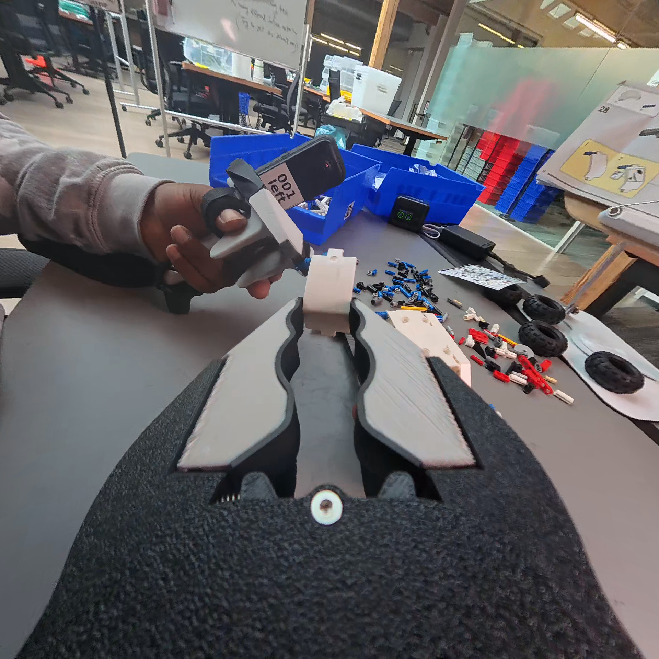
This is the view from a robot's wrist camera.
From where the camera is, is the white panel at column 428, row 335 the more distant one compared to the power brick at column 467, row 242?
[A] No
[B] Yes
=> A
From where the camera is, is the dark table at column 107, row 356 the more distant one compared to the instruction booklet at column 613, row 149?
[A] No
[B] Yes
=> A
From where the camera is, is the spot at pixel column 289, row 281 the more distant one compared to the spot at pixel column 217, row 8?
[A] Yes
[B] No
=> B
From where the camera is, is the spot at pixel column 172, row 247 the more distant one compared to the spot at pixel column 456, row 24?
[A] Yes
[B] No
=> B
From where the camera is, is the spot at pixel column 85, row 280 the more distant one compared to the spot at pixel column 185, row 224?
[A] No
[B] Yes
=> B
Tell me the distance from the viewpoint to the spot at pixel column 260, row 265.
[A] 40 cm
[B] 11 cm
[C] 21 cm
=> C
